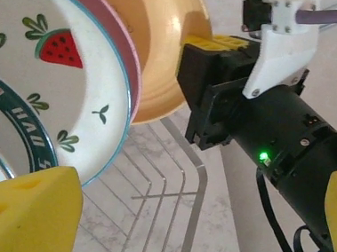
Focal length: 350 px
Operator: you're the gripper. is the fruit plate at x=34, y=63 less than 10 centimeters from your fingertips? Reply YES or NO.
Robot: NO
